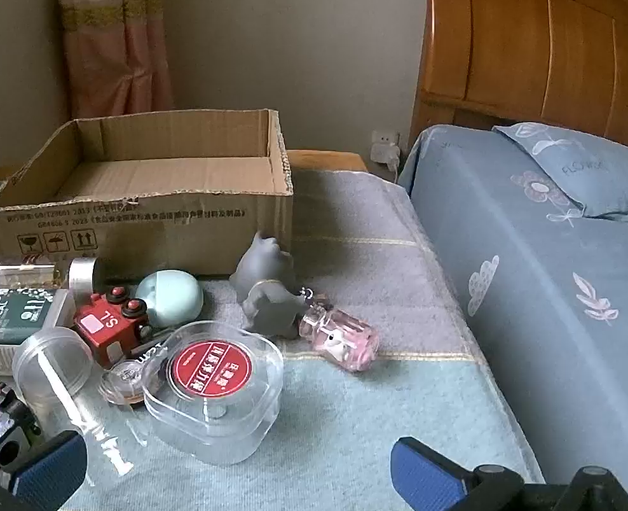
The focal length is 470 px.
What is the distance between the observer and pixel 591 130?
1229 millimetres

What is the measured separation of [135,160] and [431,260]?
36.6 cm

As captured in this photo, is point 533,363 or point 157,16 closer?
point 533,363

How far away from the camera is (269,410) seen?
0.269 m

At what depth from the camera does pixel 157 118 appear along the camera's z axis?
1.737ft

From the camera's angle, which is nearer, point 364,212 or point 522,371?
point 364,212

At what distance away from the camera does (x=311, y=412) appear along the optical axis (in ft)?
0.930

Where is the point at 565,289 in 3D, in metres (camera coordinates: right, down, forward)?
(0.381, 0.036, 0.641)

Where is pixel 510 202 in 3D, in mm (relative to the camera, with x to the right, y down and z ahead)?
(384, -112, 865)

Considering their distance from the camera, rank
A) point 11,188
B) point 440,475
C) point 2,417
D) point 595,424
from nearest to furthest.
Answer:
1. point 440,475
2. point 2,417
3. point 11,188
4. point 595,424

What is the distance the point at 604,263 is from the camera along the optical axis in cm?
72.5

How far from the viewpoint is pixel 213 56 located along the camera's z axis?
1251mm

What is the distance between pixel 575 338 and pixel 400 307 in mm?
344

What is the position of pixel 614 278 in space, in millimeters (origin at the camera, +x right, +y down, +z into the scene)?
(515, 17, 690)

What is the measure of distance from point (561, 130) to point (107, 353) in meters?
1.187

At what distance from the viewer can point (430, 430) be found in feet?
0.923

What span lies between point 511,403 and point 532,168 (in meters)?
0.609

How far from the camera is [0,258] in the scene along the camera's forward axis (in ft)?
1.083

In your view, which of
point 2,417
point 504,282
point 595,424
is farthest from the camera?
point 504,282

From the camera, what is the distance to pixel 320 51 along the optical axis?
4.201ft

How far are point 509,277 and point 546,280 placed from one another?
92mm

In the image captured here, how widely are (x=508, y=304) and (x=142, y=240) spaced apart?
0.605m

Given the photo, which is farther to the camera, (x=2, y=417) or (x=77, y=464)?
(x=2, y=417)
